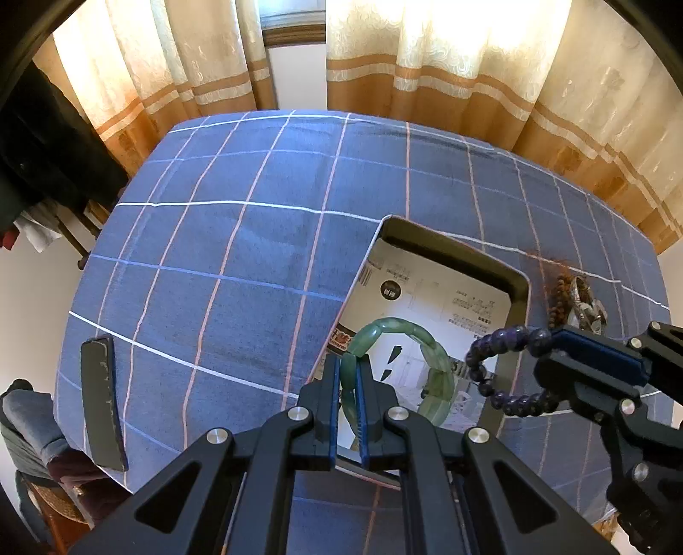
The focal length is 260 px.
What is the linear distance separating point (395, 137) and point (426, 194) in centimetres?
10.9

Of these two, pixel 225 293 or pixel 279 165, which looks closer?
pixel 225 293

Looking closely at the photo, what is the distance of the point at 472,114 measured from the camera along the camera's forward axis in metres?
0.56

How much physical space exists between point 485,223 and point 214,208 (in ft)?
1.05

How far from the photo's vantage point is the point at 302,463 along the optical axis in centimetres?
6.6

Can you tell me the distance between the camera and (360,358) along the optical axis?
0.11 metres

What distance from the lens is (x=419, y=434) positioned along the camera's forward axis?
0.07 meters

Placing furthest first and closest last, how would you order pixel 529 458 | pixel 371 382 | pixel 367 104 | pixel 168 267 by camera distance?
1. pixel 367 104
2. pixel 168 267
3. pixel 529 458
4. pixel 371 382

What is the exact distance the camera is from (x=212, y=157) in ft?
1.01

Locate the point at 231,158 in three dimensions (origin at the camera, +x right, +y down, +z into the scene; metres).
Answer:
(-0.156, -0.187, 0.304)

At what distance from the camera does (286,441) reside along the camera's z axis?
0.07 meters

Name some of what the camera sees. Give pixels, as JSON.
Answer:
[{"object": "smooth green bangle", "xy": [427, 342]}]

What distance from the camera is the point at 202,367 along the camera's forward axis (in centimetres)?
20.8

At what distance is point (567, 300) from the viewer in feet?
0.70

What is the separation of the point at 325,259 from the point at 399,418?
191 millimetres

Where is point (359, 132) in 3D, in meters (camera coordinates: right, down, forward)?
(0.021, -0.224, 0.317)

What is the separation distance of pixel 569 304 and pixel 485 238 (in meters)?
0.13

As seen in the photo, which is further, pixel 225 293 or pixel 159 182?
pixel 159 182
